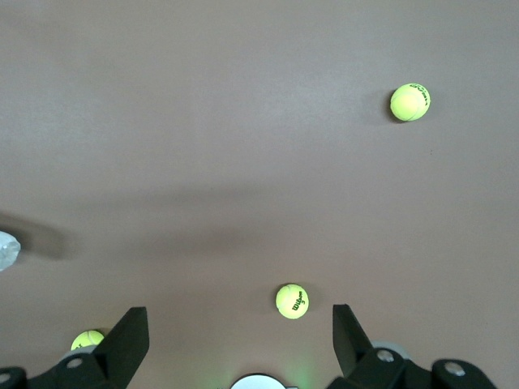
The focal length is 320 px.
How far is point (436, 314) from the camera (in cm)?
69.3
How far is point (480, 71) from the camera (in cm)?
59.8
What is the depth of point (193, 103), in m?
0.622
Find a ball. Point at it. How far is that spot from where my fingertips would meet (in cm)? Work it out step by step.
Where the fingertips would meet: pixel (240, 309), depth ≈ 16.4 cm
Ball: pixel (411, 97), depth ≈ 55.6 cm
Forward = object depth - fingertip depth = 55.6 - 16.4 = 39.2 cm
Right of the fingertips ≈ 27.9 cm
Down from the fingertips ≈ -23.5 cm
Total distance = sqrt(forward^2 + right^2 + down^2) = sqrt(39.2^2 + 27.9^2 + (-23.5)^2) = 53.5 cm
